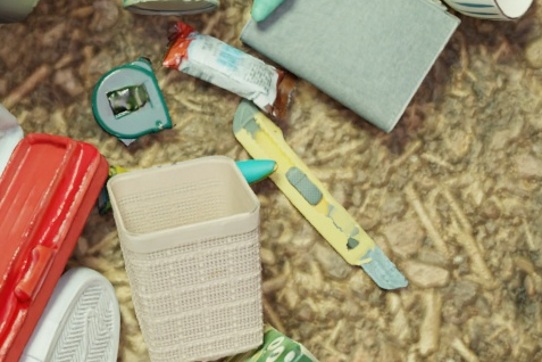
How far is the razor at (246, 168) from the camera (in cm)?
75.3
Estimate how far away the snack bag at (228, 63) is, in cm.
76.1
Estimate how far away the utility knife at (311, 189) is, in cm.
77.1
